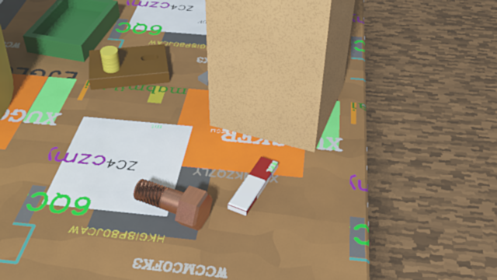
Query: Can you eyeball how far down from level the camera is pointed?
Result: 42 degrees
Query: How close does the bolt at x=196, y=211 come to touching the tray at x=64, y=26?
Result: 18 cm
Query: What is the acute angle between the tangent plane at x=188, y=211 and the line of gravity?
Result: 30 degrees
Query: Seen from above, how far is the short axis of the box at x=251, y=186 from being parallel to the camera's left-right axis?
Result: 26 degrees
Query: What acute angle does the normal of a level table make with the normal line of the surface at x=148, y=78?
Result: 88 degrees
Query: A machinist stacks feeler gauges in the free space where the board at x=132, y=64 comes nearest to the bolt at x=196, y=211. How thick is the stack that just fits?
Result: 13 cm
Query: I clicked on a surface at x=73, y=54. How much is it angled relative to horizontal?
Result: 90 degrees
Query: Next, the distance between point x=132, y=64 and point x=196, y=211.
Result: 19 cm
